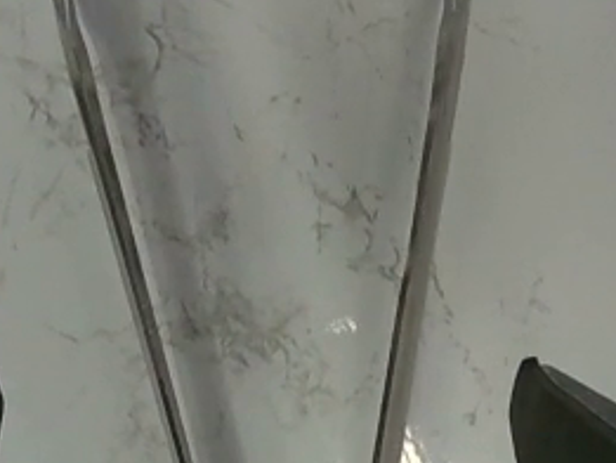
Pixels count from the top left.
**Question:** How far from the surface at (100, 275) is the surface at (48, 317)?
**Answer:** 1.8 cm

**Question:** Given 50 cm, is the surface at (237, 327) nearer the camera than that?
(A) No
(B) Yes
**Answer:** (B) Yes

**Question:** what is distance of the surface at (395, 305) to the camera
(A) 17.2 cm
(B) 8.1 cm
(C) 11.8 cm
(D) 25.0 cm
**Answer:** (D) 25.0 cm

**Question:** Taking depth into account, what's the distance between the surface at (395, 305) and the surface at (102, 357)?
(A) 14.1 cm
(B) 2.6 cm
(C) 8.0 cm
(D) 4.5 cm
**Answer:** (C) 8.0 cm

